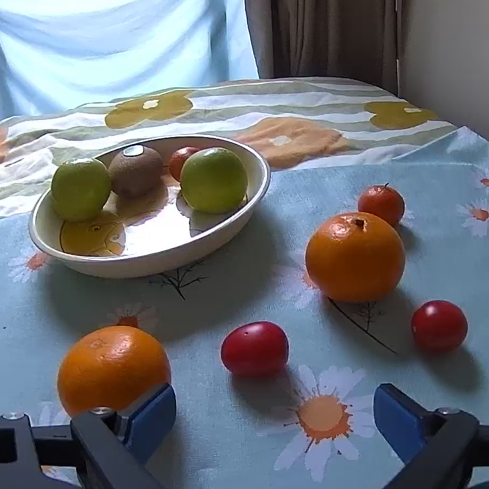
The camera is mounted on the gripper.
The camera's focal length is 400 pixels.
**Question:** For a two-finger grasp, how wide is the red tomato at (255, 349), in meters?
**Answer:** 0.036m

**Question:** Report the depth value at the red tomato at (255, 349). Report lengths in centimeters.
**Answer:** 20.3cm

